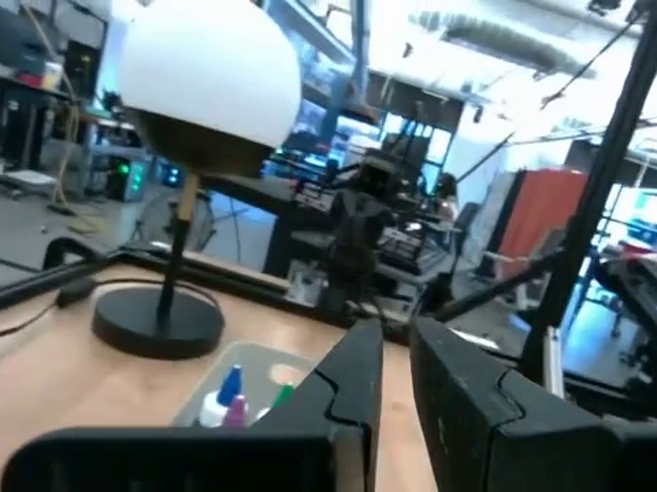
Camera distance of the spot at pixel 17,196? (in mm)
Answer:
approximately 3574 mm
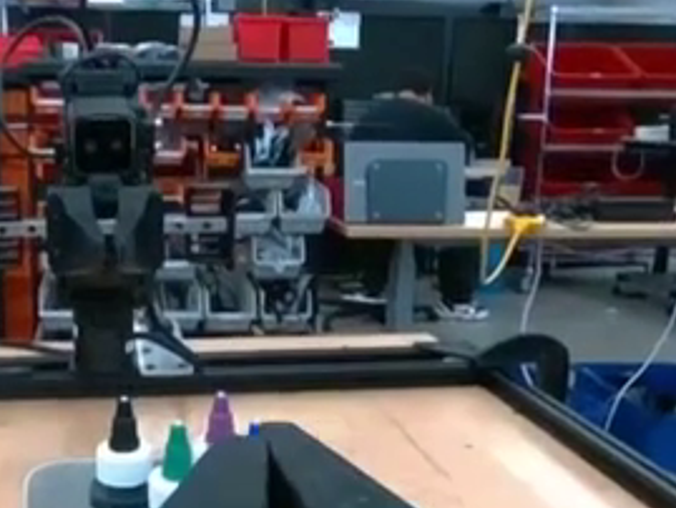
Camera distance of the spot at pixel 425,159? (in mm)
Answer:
approximately 2392 mm
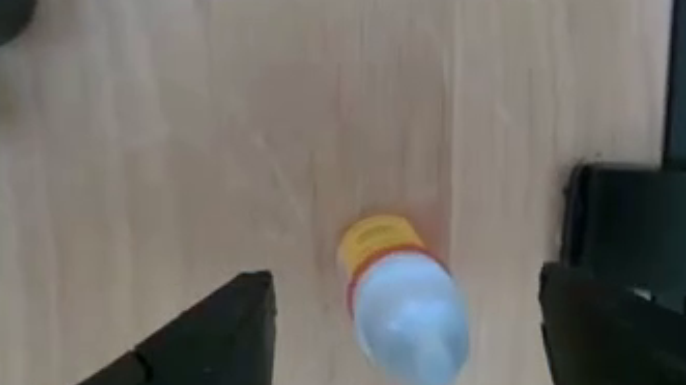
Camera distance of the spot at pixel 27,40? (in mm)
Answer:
approximately 120 mm
